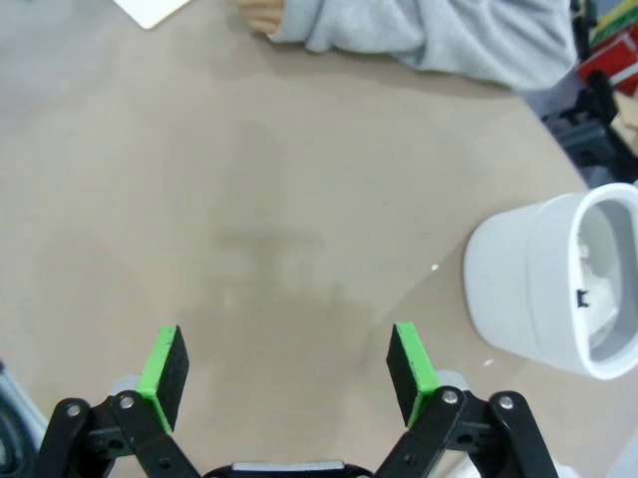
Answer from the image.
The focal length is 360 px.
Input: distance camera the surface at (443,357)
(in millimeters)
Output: ~301 mm
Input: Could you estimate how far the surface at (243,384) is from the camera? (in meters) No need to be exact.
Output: ~0.28 m
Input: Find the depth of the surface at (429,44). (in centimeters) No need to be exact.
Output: ~28 cm
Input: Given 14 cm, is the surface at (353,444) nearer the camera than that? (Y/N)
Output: N
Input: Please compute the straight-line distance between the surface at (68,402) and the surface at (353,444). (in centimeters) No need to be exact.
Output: ~26 cm
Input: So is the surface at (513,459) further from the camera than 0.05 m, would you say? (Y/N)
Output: Y
